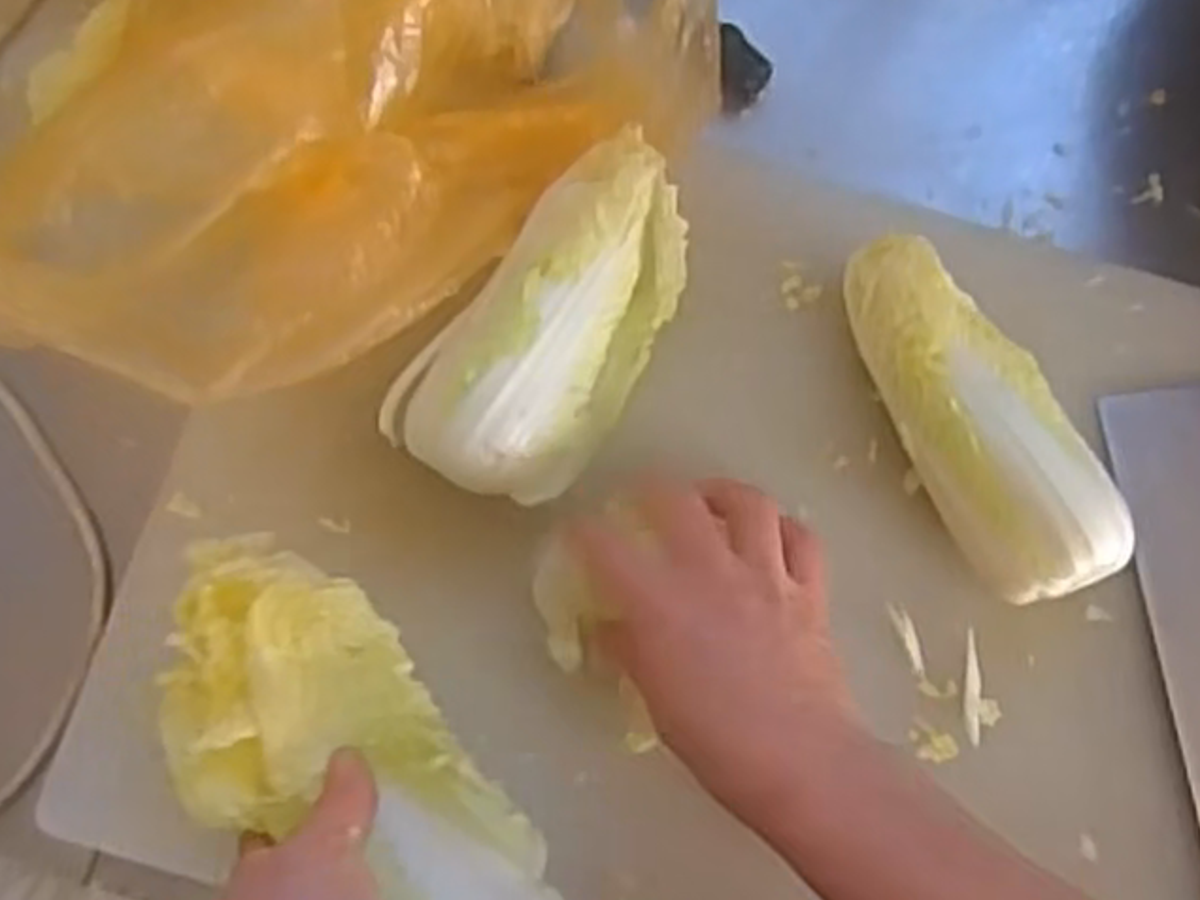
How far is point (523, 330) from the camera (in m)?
0.510
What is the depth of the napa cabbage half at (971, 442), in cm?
55.2
